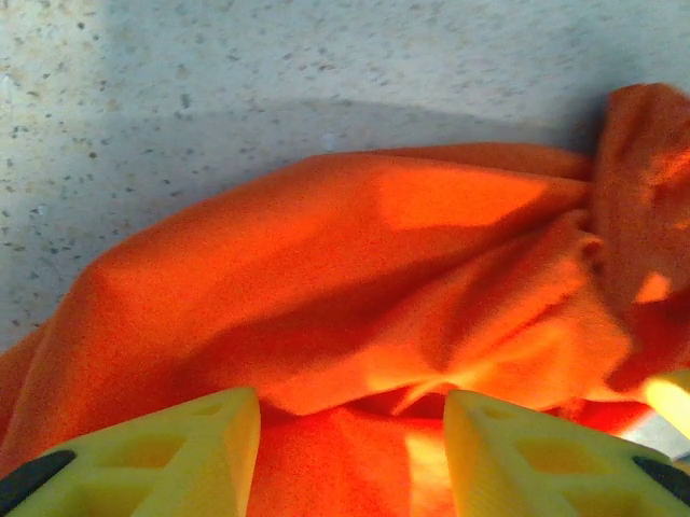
Q: Can you tell how far pixel (x=55, y=144) is from the camera (mm)?
A: 154
Q: the depth at pixel (x=244, y=235) (mm)?
A: 154
Q: Depth to pixel (x=30, y=29), please. Use mm.
A: 145
